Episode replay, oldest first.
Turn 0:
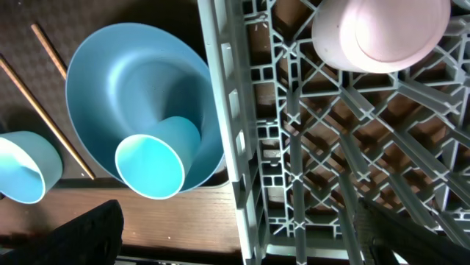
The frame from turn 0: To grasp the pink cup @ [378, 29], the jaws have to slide right.
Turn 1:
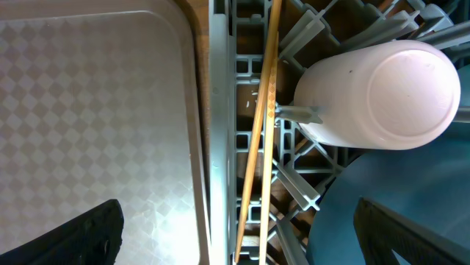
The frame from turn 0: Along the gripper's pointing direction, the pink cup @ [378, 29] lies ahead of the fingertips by 7.9 cm.
